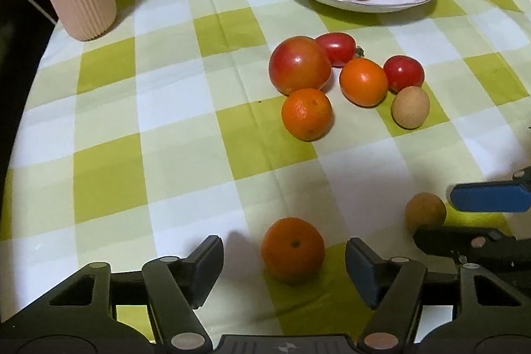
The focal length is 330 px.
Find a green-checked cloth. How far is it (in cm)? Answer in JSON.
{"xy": [112, 179], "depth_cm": 19.5}
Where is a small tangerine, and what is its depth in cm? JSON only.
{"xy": [293, 255], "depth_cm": 15.1}
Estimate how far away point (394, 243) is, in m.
0.185
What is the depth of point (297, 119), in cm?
19.7
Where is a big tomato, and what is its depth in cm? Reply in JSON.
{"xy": [299, 71], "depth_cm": 20.4}
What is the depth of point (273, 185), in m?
0.200
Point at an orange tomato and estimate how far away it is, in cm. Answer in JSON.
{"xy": [363, 82], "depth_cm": 21.3}
